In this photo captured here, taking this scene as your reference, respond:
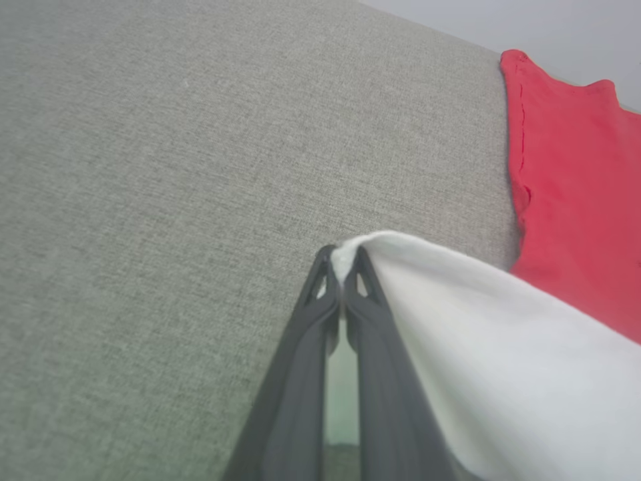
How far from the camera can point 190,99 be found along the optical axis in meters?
0.18

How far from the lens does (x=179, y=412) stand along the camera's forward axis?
10.9cm

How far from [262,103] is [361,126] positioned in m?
0.06

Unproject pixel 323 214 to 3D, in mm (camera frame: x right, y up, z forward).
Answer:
(1, 12, 149)

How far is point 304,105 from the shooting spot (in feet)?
0.62

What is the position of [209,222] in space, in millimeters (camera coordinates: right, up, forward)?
(-45, 7, 141)

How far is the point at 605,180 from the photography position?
0.19 metres

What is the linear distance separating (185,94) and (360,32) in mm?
160

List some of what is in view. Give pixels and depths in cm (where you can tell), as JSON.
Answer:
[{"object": "pale wall", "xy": [634, 40], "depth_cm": 38.1}, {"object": "white cloth", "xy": [533, 373]}]

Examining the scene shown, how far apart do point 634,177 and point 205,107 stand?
0.926ft

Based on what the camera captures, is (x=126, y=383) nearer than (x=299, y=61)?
Yes

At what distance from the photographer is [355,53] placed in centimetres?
23.5

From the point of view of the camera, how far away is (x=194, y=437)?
0.348ft

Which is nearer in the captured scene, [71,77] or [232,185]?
[232,185]

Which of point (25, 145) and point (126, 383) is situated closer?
point (126, 383)

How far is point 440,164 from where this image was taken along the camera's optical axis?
0.578ft

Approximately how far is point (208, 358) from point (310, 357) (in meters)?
0.06

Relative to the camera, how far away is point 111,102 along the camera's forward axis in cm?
17.2
